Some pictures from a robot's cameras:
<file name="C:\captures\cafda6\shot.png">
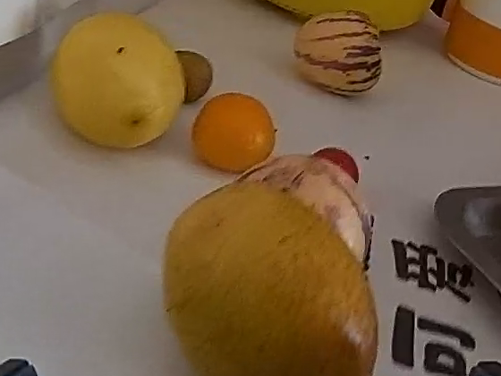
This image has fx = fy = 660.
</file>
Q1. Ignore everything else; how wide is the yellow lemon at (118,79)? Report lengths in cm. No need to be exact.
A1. 6 centimeters

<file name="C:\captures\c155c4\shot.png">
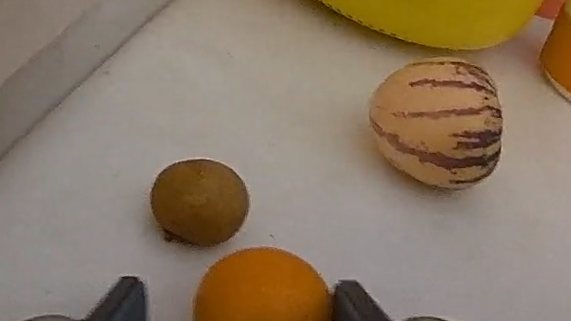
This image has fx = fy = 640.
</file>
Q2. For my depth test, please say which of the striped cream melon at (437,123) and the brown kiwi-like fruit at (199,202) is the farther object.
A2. the striped cream melon

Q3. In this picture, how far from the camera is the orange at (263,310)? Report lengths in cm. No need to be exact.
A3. 15 centimeters

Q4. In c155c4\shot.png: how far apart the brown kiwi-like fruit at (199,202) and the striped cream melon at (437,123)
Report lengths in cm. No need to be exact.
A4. 10 centimeters

